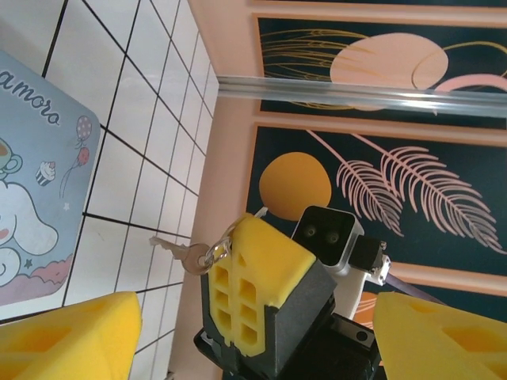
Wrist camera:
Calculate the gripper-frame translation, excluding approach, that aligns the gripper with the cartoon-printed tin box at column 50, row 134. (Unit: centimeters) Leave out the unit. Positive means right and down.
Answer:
(-12.3, -2.0)
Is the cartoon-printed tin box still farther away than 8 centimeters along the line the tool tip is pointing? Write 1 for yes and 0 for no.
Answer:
1
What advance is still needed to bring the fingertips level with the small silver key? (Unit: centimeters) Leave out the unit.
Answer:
4.6
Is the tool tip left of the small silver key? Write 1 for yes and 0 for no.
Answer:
0
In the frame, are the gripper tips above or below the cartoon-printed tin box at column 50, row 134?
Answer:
below
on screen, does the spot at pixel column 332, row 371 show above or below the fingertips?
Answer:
below
